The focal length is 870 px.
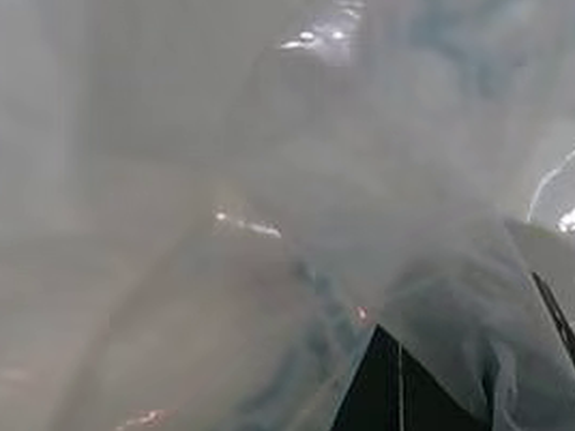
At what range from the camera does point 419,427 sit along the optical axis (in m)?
0.08

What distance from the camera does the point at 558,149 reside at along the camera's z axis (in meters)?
0.11

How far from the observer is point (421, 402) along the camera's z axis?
0.258 ft

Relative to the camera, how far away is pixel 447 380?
81mm

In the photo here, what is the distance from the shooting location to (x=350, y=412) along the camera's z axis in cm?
7.9
